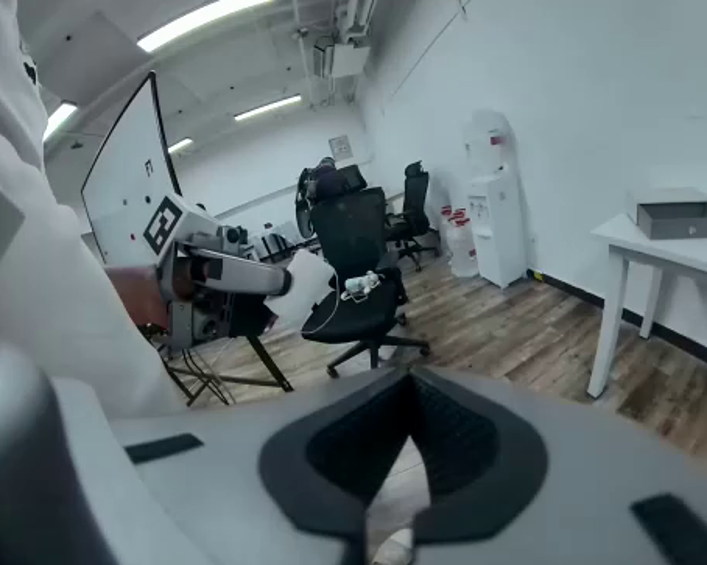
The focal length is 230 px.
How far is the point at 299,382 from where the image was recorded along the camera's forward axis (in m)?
1.640

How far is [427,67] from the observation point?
1.497 m

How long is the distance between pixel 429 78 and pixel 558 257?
1.856m

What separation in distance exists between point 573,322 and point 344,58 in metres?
3.569

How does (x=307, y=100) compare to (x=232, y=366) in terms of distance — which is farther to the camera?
(x=307, y=100)

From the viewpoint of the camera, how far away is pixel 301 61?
2680 mm

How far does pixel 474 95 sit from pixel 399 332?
177.0 cm

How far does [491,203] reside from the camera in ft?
4.034

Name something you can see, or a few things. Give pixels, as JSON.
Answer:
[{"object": "grey box", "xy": [681, 218]}]

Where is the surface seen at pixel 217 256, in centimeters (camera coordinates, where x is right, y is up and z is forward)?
(-13.1, 2.2, 22.0)

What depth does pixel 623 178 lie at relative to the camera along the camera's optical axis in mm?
521

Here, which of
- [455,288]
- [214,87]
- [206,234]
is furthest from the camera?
[214,87]

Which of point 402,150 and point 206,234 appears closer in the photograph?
point 206,234

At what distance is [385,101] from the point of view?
2.656 meters

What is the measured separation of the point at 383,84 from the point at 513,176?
241.6 cm

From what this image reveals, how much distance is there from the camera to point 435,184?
2361mm

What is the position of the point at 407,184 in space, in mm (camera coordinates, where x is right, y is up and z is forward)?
(545, 1045, 2320)

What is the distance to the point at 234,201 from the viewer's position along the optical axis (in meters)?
4.382
